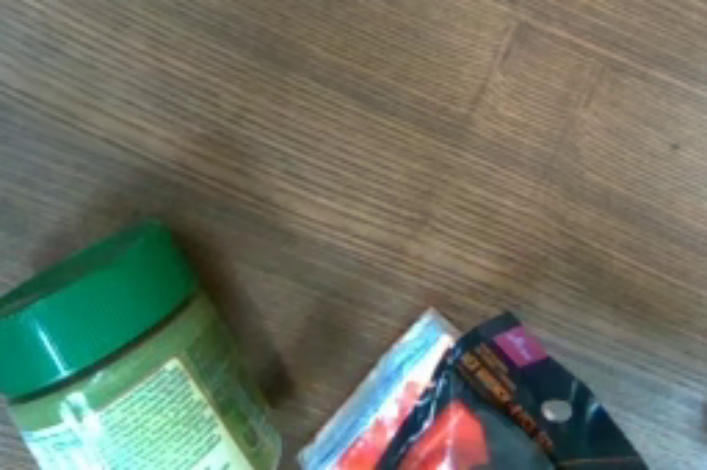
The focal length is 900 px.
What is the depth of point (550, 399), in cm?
29.1
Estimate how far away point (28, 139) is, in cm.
30.0
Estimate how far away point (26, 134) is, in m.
0.300
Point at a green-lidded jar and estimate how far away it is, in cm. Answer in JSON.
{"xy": [106, 346], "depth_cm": 24.4}
